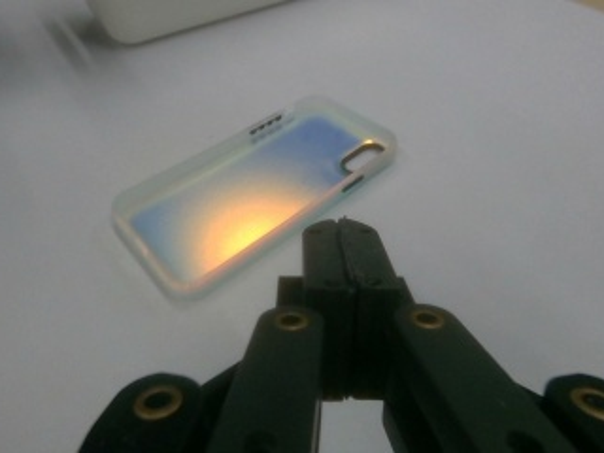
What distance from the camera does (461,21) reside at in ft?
1.141

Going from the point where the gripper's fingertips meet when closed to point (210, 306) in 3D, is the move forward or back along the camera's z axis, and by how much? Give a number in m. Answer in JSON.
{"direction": "forward", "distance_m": 0.066}

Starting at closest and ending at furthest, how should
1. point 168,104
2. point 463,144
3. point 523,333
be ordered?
1. point 523,333
2. point 463,144
3. point 168,104

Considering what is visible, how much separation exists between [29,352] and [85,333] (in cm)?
2.3

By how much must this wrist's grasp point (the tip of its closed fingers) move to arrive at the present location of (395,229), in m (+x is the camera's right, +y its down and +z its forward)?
(0.038, -0.005, 0.092)

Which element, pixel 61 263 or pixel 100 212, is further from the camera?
pixel 100 212

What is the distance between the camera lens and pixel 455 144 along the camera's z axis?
9.70 inches

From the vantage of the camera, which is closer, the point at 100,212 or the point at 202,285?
the point at 202,285

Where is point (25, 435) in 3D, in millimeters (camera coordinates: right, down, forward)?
(-100, 75, 147)

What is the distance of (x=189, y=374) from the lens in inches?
6.30

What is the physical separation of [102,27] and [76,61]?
0.110ft

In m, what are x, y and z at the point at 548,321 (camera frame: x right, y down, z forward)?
(0.104, 0.040, 0.172)

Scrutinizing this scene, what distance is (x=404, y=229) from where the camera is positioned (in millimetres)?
205

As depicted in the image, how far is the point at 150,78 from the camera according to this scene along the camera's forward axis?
0.292 m

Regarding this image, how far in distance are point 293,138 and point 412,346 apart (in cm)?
20.1

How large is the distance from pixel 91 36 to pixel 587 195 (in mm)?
368

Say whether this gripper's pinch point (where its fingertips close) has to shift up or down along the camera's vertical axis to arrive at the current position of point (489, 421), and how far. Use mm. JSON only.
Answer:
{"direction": "down", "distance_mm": 17}

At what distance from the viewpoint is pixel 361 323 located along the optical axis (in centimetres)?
7.3

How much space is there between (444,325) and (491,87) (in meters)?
0.266

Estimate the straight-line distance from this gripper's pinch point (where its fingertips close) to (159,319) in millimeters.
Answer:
99

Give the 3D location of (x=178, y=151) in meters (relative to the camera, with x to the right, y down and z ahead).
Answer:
(-0.073, -0.044, 0.243)

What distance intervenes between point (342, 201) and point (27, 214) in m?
0.166

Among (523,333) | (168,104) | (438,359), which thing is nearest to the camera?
(438,359)

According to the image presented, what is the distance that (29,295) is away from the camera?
183 millimetres

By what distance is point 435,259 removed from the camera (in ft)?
0.634

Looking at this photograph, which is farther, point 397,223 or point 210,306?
point 397,223

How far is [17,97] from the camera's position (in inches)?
10.91
